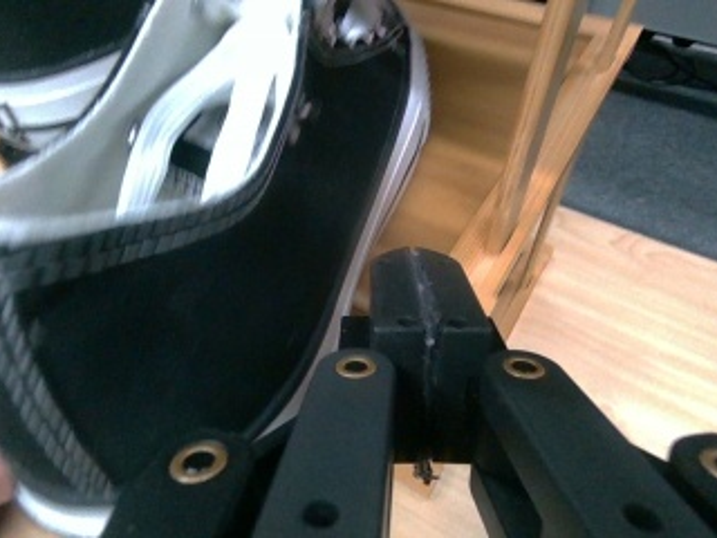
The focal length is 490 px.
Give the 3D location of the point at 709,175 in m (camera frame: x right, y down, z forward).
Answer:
(0.941, -0.250, 1.289)

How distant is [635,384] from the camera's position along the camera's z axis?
33.3 cm

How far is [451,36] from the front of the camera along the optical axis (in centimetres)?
26.8

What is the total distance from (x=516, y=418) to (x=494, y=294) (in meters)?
0.098

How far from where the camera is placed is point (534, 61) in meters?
0.114

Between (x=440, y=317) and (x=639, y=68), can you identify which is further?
(x=639, y=68)

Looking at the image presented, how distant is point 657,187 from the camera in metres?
1.268

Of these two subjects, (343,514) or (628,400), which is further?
(628,400)

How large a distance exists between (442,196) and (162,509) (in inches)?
6.24

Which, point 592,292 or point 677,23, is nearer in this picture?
point 592,292

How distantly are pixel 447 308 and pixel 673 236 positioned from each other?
1310 millimetres

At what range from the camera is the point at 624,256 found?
1.315 feet

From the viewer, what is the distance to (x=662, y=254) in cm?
40.1

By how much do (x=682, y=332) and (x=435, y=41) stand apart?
27.6 centimetres

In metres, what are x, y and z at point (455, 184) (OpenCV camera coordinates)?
(0.039, -0.033, 0.193)

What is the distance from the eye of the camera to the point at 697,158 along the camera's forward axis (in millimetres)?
1337

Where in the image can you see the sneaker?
(227, 225)

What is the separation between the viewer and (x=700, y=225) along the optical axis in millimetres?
1182
